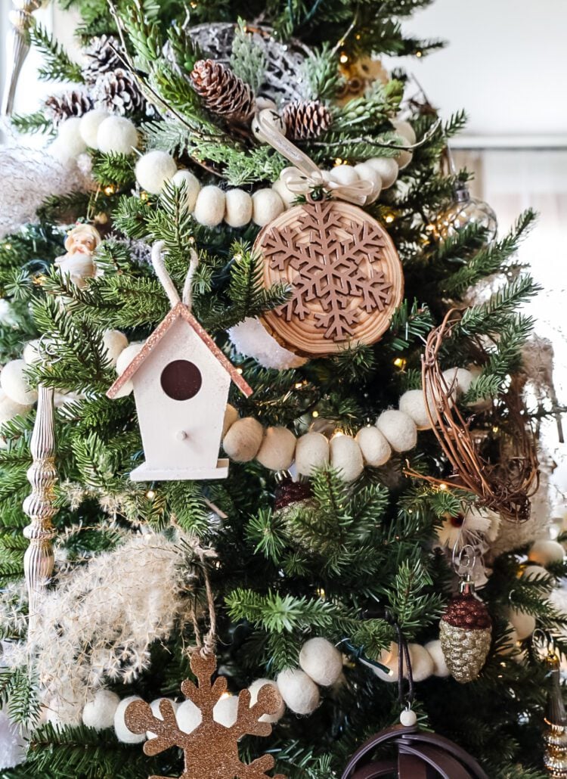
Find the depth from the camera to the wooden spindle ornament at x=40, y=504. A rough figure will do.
approx. 70 centimeters
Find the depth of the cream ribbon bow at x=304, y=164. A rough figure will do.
approx. 74 centimeters
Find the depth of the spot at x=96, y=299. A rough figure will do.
approx. 69 centimeters
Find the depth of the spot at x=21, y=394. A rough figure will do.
approx. 75 centimeters
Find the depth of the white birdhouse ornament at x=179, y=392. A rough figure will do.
approx. 67 centimeters
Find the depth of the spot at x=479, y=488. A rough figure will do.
approx. 71 centimeters
